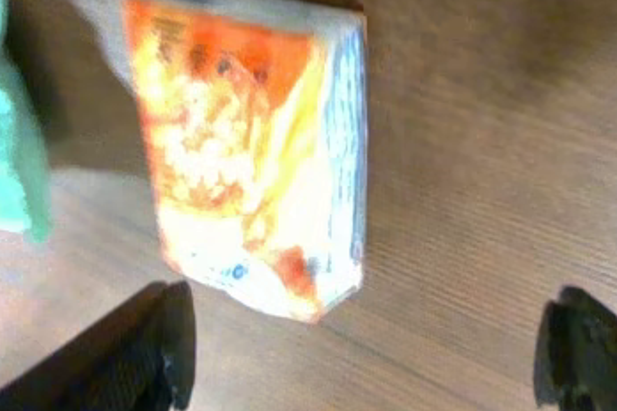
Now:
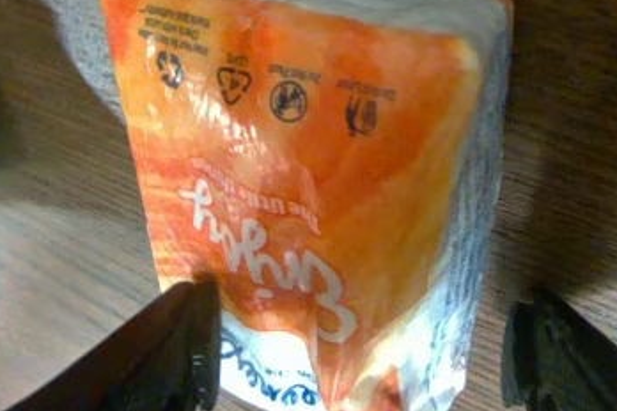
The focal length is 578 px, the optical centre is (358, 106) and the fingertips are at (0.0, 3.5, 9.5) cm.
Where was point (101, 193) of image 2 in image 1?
[125, 156]
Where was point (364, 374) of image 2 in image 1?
[274, 244]
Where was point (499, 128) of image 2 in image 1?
[360, 91]
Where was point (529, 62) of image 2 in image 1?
[381, 52]
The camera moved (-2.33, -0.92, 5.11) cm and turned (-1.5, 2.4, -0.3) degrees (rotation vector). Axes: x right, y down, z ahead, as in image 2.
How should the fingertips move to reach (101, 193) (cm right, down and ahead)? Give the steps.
In image 1: (125, 156)
Lens distortion: small
With the camera's turn undone = (125, 156) rotated by (1.5, -2.4, 0.3) degrees = (97, 140)
Parallax in y = 140 - 193 = -53 px
Pixels from centre = 140 - 106 = 34 px
Depth = (focal length * move down - pixels from centre * move ahead) / parallax = (578 * (-0.92) - 34 * 5.11) / (-53) = (-531.76 - 173.74) / (-53) = -705.5 / (-53) = 13.3 cm
Right of the camera = (x - centre x) * depth / focal length = (101 - 358) * 13.3 / 578 = -5.9 cm
Down from the camera = (y - centre y) * depth / focal length = (193 - 106) * 13.3 / 578 = 2.0 cm
From the fingertips = (right, down, depth) - fingertips = (-5.9, 2.0, 13.3) - (0.0, 3.5, 9.5) = (-5.9, -1.5, 3.8) cm
Between the fingers? no
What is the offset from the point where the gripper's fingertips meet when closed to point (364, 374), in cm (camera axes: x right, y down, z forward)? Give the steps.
In image 1: (274, 244)
Lens distortion: small
With the camera's turn undone = (274, 244) rotated by (1.5, -2.4, 0.3) degrees = (249, 229)
Parallax in y = 229 - 374 = -145 px
Pixels from centre = 229 - 106 = 123 px
Depth = (focal length * move down - pixels from centre * move ahead) / parallax = (578 * (-0.92) - 123 * 5.11) / (-145) = (-531.76 - 628.53) / (-145) = -1160.29 / (-145) = 8.0 cm
Right of the camera = (x - centre x) * depth / focal length = (364 - 358) * 8.0 / 578 = 0.1 cm
Down from the camera = (y - centre y) * depth / focal length = (374 - 106) * 8.0 / 578 = 3.7 cm
From the fingertips = (right, down, depth) - fingertips = (0.1, 3.7, 8.0) - (0.0, 3.5, 9.5) = (0.1, 0.2, -1.5) cm
Between the fingers? yes
